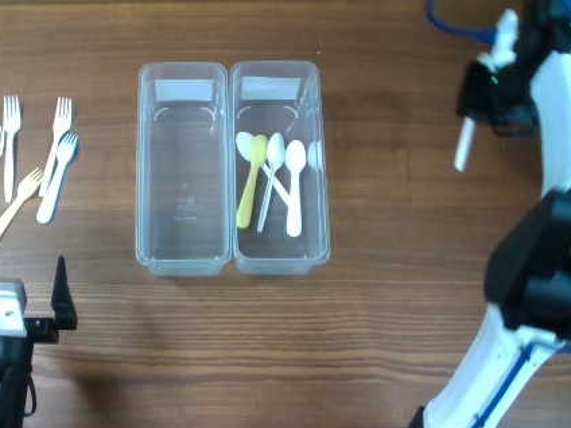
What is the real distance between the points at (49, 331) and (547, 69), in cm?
58.4
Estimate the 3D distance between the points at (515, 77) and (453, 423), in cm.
39.4
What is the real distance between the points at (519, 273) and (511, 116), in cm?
34.2
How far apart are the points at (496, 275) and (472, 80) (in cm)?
33.1
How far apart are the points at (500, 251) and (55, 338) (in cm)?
48.8
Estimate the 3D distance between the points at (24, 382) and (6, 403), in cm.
6.3
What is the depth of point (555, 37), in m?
0.600
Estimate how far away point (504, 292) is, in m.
0.546
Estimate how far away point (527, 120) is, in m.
0.785
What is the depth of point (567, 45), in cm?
59.5
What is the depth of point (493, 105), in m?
0.773
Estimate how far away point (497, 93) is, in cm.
74.9
